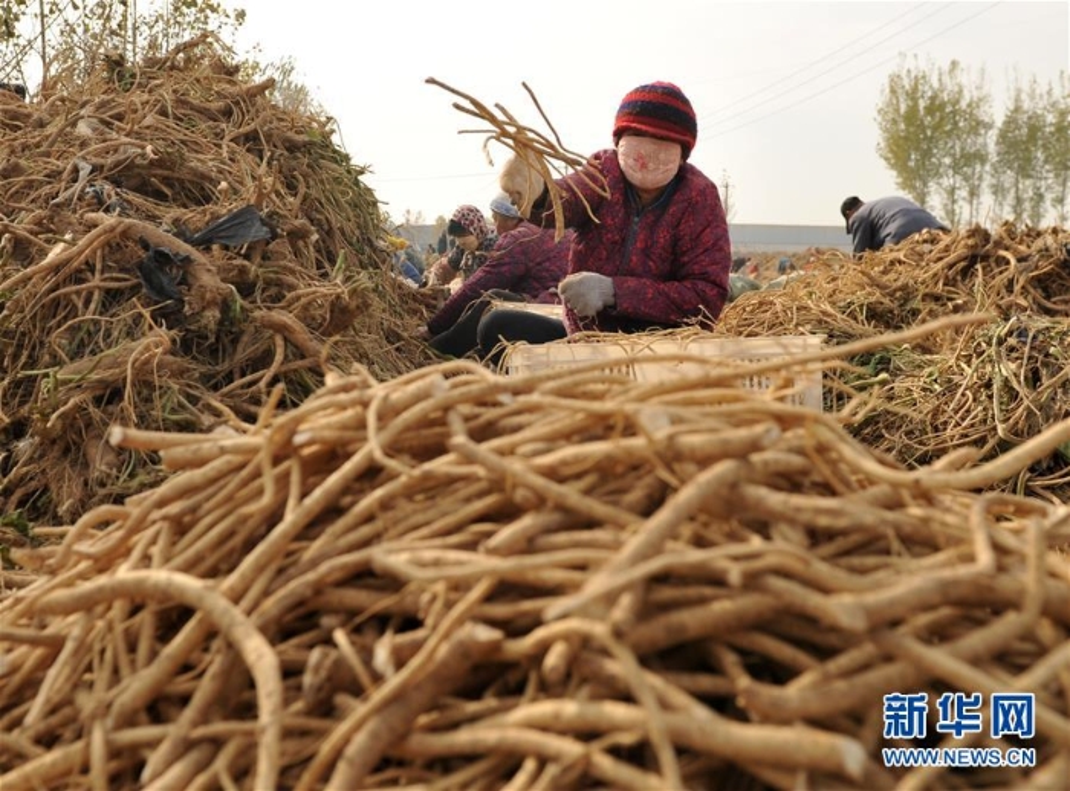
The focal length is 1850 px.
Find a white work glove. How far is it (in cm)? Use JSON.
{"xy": [522, 184], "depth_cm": 472.8}
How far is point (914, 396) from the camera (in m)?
5.40
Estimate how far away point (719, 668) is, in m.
2.67
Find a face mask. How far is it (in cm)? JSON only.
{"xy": [648, 161], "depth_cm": 478.9}
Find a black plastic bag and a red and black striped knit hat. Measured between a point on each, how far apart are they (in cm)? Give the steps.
Black plastic bag: at (234, 229), depth: about 463.6 cm
Red and black striped knit hat: at (658, 115), depth: about 473.0 cm
Difference across the image: about 111.0 cm
Depth difference = 473.0 - 463.6 = 9.4 cm
Total distance = sqrt(difference across the image^2 + depth difference^2) = sqrt(111.0^2 + 9.4^2) = 111.4 cm
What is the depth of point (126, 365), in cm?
427.7
